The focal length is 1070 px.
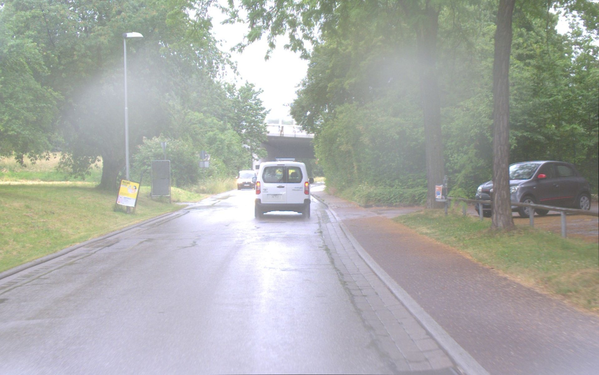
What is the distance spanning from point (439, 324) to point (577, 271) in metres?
3.17

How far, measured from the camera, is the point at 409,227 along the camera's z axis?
25.1 meters

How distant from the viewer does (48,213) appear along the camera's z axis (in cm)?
2727

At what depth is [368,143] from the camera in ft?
145

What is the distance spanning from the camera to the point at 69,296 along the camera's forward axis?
12979 millimetres

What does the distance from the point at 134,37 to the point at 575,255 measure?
24.8 m

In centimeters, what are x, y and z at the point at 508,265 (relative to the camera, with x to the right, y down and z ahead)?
(294, 113, 1490)

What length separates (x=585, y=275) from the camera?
12031 mm

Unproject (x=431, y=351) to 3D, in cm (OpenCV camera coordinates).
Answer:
(111, 137, 884)

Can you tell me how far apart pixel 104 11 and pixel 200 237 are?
867 inches

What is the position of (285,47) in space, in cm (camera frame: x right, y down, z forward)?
(-39, -438, 3471)

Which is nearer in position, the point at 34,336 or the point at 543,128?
the point at 34,336

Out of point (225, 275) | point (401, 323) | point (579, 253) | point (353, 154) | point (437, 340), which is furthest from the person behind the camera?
point (353, 154)

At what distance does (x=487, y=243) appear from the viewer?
17.9m

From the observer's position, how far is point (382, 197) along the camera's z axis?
138ft

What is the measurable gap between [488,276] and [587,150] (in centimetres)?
2783

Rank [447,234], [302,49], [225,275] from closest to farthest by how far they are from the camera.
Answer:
[225,275] → [447,234] → [302,49]

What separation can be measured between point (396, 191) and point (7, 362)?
3360 cm

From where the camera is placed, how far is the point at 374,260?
17056 millimetres

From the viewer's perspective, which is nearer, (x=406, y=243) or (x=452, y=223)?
(x=406, y=243)

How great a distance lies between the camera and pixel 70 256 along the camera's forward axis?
1934 centimetres

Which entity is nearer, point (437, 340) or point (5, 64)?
point (437, 340)

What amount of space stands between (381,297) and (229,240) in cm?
923
